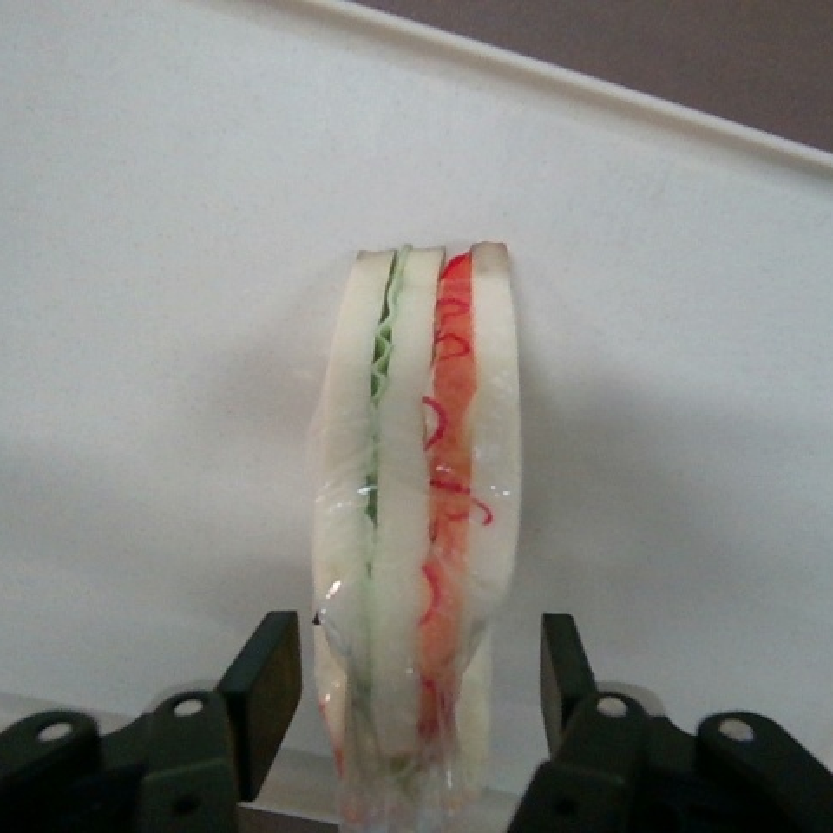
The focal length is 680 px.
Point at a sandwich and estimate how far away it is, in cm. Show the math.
Position in the image: (417, 502)
Edge pixels: (311, 537), (518, 537)
Apparent size = 518 - 311 = 207 px
True size ≈ 4.6 cm
Distance = focal length · true size / apparent size = 680 · 4.6 / 207 = 15.1 cm
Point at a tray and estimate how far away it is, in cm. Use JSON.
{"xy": [122, 347], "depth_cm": 21.1}
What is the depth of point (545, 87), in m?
0.195
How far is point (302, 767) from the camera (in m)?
0.252
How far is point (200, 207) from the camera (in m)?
0.201
